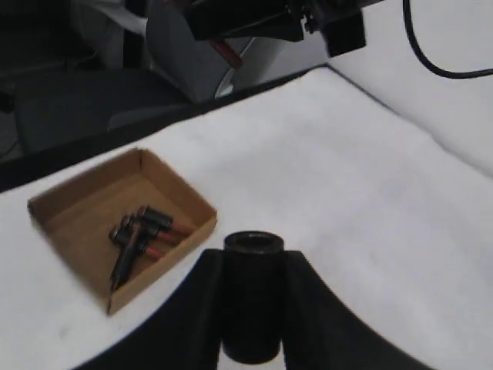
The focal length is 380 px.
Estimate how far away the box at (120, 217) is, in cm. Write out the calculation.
Actual size ≈ 16.4 cm
Edges: (66, 261), (175, 173)
Size in the image = √((175 - 66)² + (261 - 173)²) = 140 px
Depth = focal length · actual size / size in the image = 380 · 16.4 / 140 = 44.5 cm
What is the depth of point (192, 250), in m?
0.47
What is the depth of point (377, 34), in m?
0.78
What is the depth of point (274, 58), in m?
1.01
